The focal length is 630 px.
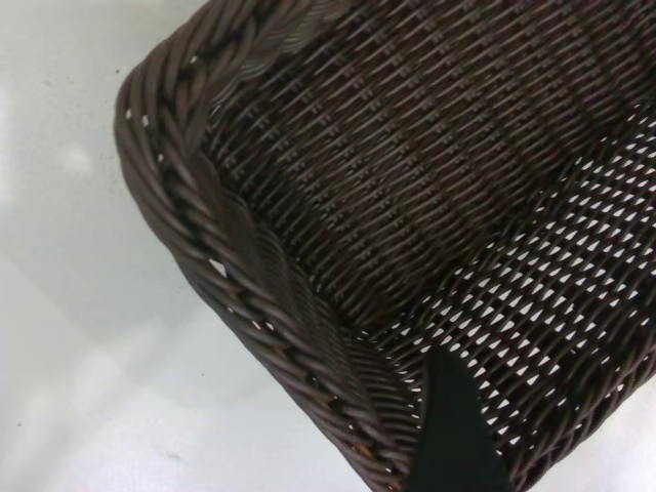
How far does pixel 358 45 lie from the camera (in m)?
0.27

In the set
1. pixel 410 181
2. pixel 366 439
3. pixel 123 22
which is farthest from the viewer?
pixel 410 181

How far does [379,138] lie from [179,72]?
14.3 cm

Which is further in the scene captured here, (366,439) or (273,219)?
(273,219)

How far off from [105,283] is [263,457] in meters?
0.11

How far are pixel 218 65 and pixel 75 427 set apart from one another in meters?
0.18

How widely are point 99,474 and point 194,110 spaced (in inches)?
7.35

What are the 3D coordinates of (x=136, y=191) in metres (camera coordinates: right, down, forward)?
(-0.049, -0.015, 0.155)

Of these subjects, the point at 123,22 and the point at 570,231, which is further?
the point at 570,231

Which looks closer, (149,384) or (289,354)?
(289,354)

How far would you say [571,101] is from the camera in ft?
1.05

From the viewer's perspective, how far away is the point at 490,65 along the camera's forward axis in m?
0.30

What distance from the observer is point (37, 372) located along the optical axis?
0.841 feet

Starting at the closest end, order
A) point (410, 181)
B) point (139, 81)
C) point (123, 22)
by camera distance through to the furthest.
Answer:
point (139, 81) < point (123, 22) < point (410, 181)

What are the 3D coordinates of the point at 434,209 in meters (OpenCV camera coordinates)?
(0.048, -0.021, 0.304)

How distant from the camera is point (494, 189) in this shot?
314 mm

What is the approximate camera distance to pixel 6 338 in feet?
0.82

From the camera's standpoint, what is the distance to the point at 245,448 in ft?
0.98

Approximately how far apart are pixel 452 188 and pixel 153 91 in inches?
7.20

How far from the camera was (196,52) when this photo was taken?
15.6 cm

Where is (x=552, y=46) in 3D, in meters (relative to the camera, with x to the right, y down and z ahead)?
(0.106, -0.101, 0.307)

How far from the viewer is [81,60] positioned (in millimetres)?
239

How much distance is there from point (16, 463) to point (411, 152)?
8.51 inches
